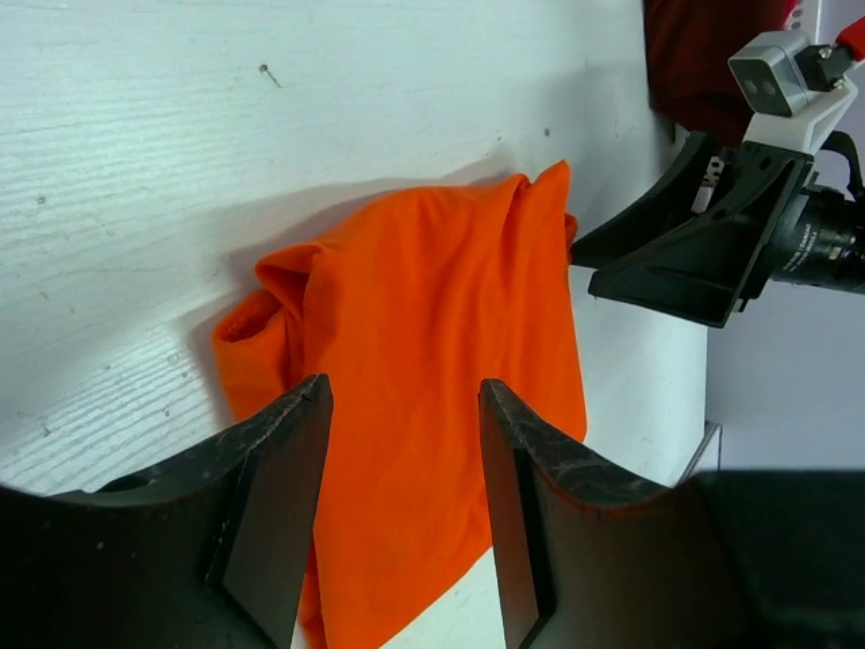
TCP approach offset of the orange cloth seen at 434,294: 88 mm
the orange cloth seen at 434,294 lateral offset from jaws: 10 mm right
